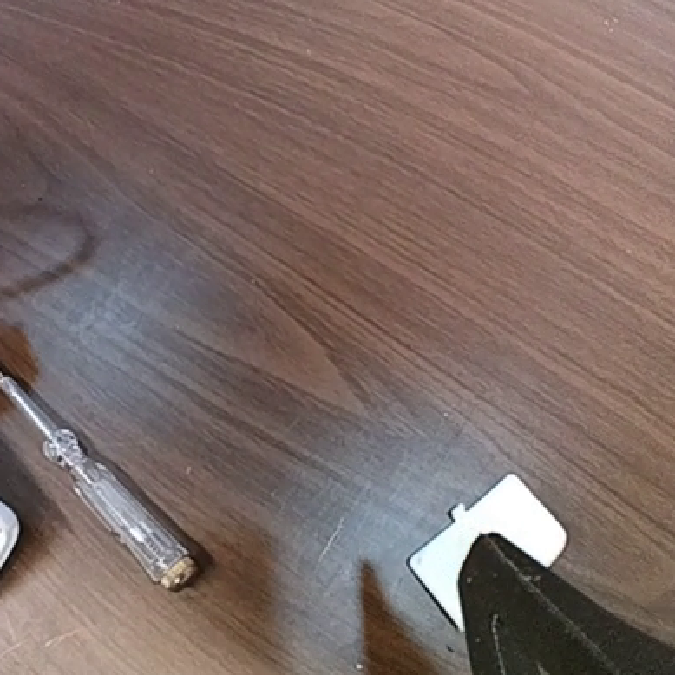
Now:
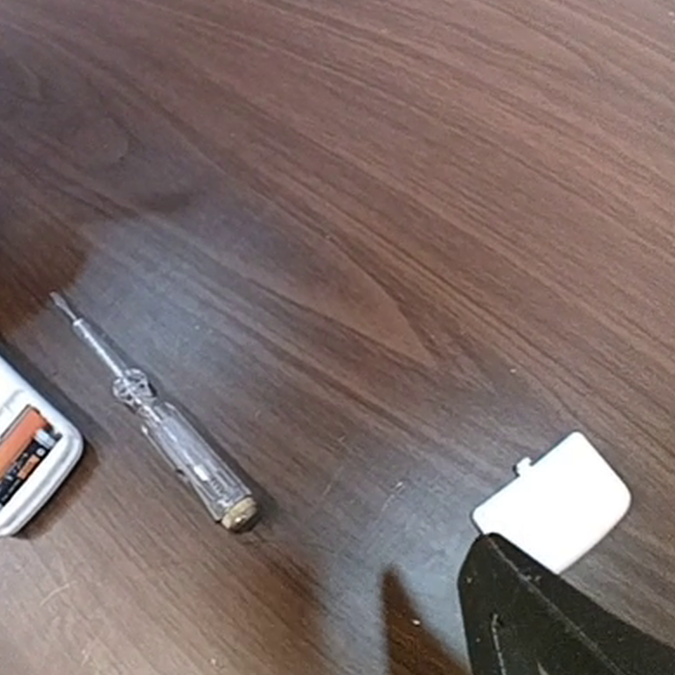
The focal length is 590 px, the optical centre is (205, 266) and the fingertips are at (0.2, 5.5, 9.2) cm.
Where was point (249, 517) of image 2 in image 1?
[187, 577]
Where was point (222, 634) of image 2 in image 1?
out of view
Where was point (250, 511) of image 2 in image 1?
[188, 571]
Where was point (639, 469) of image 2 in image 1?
[575, 506]
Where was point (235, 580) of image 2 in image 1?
[179, 635]
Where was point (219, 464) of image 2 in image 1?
[154, 524]
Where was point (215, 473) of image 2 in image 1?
[151, 534]
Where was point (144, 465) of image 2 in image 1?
[81, 524]
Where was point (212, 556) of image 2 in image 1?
[155, 612]
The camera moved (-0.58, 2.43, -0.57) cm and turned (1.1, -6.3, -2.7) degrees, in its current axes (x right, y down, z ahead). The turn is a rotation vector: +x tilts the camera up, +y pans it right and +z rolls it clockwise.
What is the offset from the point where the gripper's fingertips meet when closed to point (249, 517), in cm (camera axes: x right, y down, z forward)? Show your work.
Match in image 1: (187, 577)
Lens distortion: too large to triangulate
Depth ~ 18.1 cm
Right of the camera ~ 1.4 cm
Down from the camera ~ 8.2 cm
Offset = (right, down, depth) - fingertips = (1.4, 8.2, 18.1) - (0.2, 5.5, 9.2) = (1.2, 2.7, 8.9) cm
Between the fingers? no
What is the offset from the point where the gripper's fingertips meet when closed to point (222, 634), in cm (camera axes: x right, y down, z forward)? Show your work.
Match in image 1: out of view, so can't triangulate
Depth ~ 16.9 cm
Right of the camera ~ 0.6 cm
Down from the camera ~ 12.2 cm
Offset = (right, down, depth) - fingertips = (0.6, 12.2, 16.9) - (0.2, 5.5, 9.2) = (0.4, 6.7, 7.7) cm
Between the fingers? no
